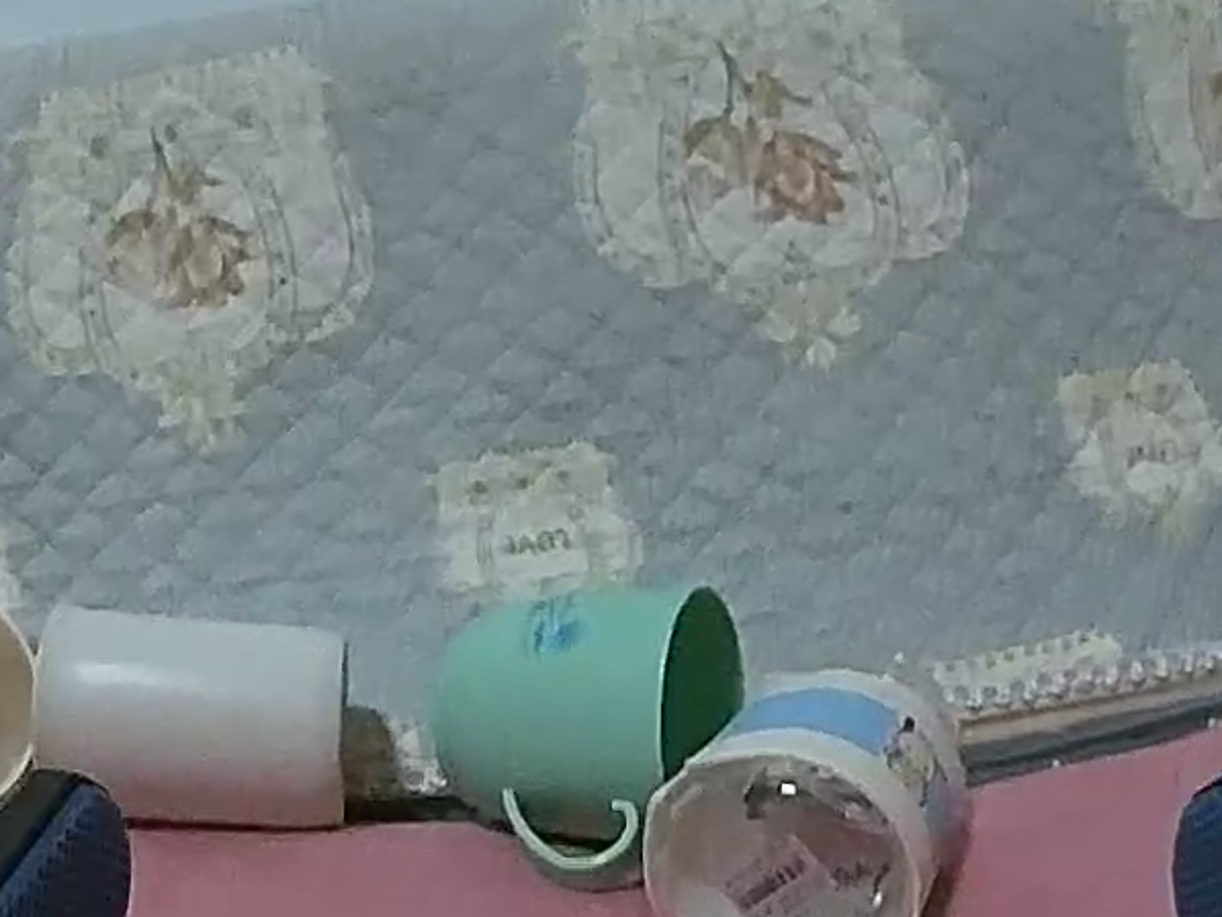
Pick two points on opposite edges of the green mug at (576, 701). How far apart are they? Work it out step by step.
Actual size: about 9.2 cm
Opposite edges: (501, 818), (651, 588)
Size in pixels = sqrt((651 - 501)^2 + (818 - 588)^2) = 275 px
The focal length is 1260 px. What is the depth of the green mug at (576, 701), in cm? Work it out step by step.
Distance = focal length * actual size / size in pixels = 1260 * 9.2 / 275 = 42.2 cm
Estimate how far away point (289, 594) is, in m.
0.542
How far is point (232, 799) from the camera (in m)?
0.403
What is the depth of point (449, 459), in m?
0.563
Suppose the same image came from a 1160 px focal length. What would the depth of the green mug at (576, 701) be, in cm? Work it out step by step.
Distance = focal length * actual size / size in pixels = 1160 * 9.2 / 275 = 38.8 cm
